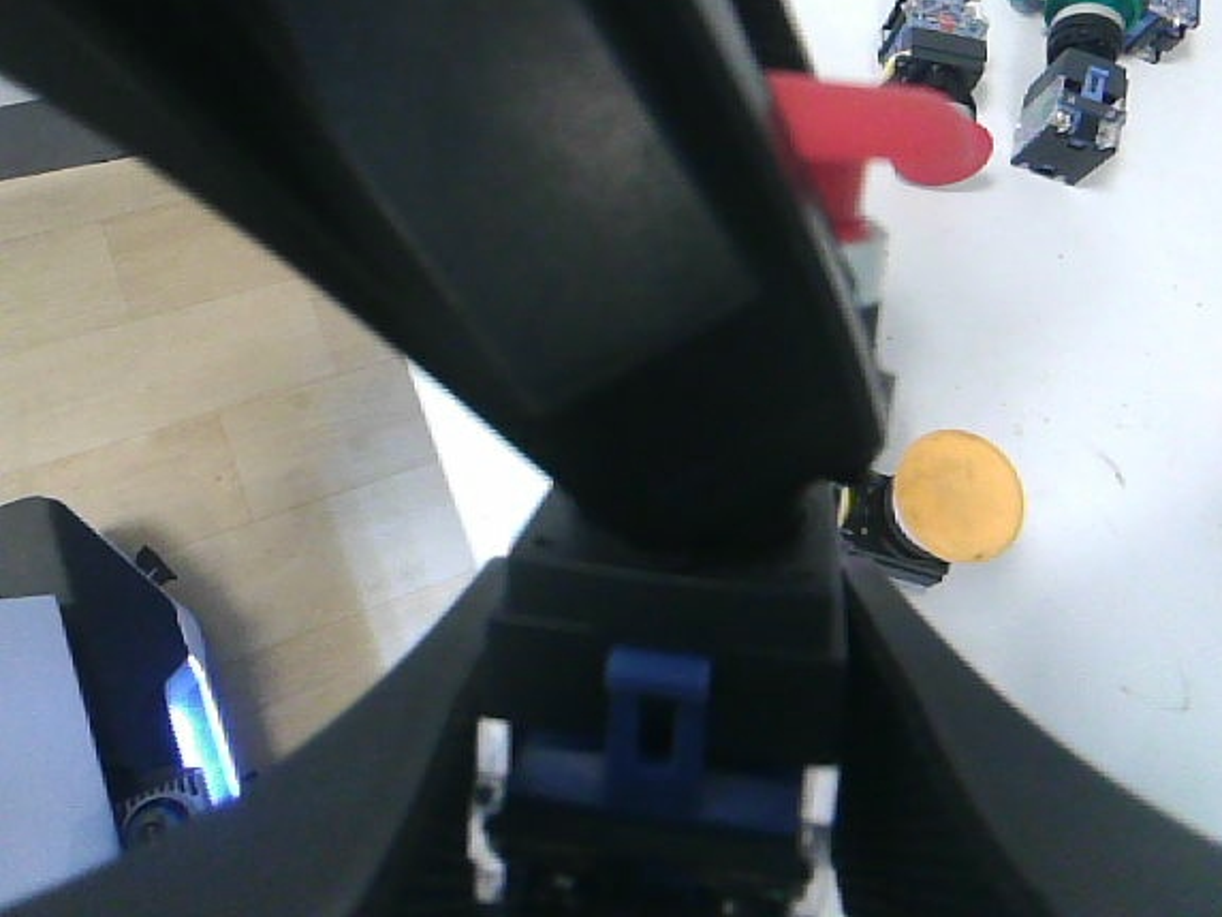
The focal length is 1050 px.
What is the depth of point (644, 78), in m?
0.072
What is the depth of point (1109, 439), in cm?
40.1
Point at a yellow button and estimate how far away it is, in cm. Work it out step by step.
Pixel: (960, 490)
Edges: (959, 430), (959, 561)
Size in pixels = 561 − 430 = 131 px
True size ≈ 3.6 cm
Depth = focal length × true size / size in pixels = 1050 × 3.6 / 131 = 28.9 cm
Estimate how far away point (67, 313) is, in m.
1.017
